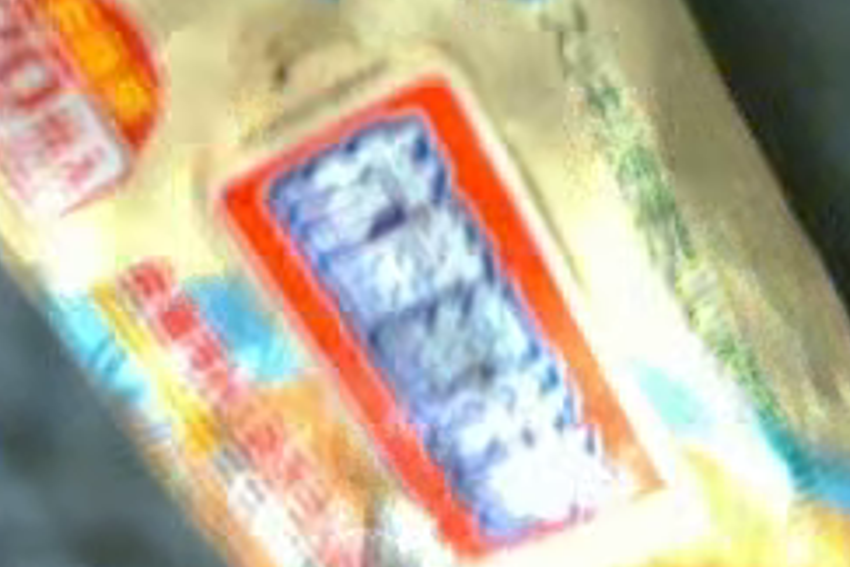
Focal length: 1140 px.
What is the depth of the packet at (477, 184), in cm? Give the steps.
True size ≈ 11.7 cm
Endpoints: (77, 358), (720, 80)
Size in pixels = √((720 − 77)² + (358 − 80)²) = 701 px
Depth = focal length × true size ÷ size in pixels = 1140 × 11.7 ÷ 701 = 19.0 cm
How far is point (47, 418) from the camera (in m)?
0.226
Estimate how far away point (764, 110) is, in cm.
20.9
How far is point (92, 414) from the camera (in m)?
0.226
